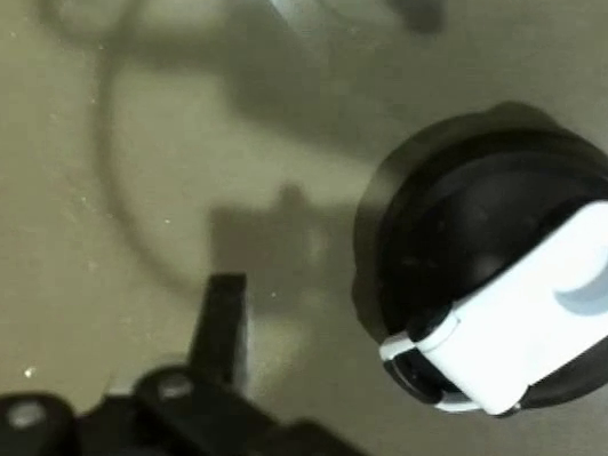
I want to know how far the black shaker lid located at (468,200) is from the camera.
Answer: 0.260 meters
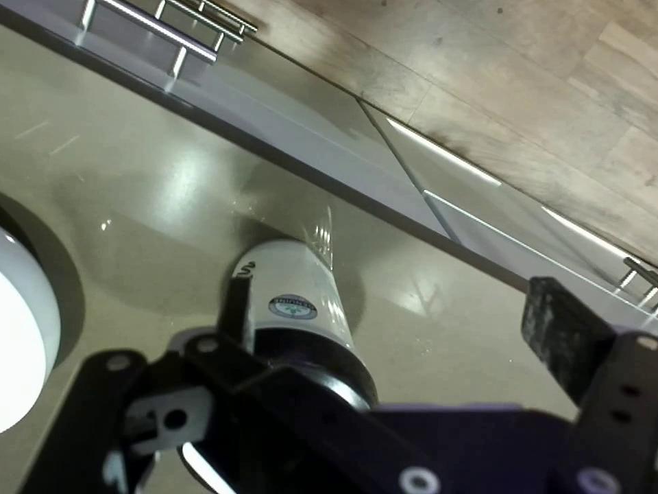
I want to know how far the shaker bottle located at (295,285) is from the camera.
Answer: 0.272 meters
